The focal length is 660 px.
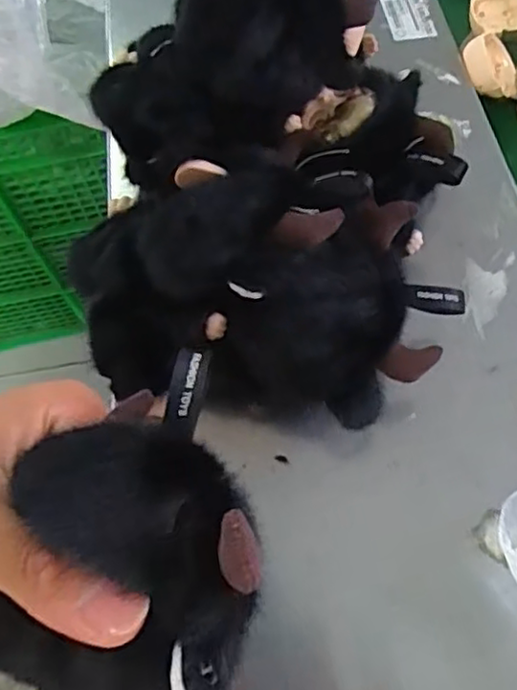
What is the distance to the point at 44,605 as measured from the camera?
19.3 cm

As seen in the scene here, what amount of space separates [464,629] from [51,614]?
0.179 metres

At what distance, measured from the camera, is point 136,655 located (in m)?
0.197

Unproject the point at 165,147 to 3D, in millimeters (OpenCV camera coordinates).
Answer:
(-45, -97, 309)

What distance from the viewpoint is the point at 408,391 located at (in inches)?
13.00

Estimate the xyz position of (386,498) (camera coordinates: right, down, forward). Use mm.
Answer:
(59, 66, 314)

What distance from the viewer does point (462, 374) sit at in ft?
1.087

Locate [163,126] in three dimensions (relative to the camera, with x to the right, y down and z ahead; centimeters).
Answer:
(-4.5, -10.4, 30.0)

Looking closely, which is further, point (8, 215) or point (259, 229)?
point (8, 215)

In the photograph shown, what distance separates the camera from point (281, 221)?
280 millimetres

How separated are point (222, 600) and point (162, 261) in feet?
0.472

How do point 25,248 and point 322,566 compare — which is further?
point 25,248

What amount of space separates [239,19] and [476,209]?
0.172 m

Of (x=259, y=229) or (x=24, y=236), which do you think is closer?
(x=259, y=229)

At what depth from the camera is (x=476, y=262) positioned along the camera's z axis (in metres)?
0.353

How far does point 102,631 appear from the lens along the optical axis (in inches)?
7.54

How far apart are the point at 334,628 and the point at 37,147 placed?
640 mm

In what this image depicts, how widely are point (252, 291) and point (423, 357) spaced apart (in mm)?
84

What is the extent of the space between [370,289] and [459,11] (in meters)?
0.347

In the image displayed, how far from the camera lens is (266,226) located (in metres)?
0.279

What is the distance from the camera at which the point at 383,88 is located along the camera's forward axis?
315mm
